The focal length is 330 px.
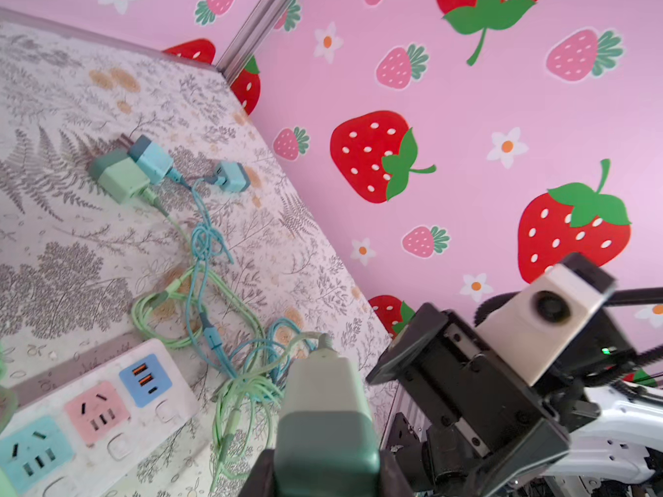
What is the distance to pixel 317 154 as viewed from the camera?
75.5cm

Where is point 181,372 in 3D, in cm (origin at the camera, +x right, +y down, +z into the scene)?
(-15.8, 12.3, 33.5)

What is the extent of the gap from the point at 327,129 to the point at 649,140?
1.804 ft

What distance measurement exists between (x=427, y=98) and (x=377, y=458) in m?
0.663

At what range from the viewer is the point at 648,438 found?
360 mm

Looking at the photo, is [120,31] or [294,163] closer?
[120,31]

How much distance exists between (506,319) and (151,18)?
0.662m

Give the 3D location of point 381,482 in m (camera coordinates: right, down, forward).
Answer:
(0.012, 0.053, 0.076)

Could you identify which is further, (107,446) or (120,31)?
(120,31)

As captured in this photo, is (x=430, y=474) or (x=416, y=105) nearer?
(x=430, y=474)

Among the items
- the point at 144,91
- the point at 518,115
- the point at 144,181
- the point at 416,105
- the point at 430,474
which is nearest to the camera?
the point at 144,181

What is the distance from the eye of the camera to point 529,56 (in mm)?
572

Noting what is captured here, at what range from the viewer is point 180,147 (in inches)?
20.06

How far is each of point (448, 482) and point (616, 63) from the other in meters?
0.633

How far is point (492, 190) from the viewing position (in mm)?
641

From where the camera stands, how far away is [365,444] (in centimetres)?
8.0

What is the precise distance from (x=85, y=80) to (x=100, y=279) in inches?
10.61

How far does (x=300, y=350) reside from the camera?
1.595ft

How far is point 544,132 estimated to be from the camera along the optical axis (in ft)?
1.930

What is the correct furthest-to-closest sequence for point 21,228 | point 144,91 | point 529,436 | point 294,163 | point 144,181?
point 294,163
point 144,91
point 144,181
point 21,228
point 529,436

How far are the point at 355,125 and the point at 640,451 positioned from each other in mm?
650

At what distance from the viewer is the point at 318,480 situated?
0.077 metres

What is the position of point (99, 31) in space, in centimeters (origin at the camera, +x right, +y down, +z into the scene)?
(-34.8, -30.3, 51.9)
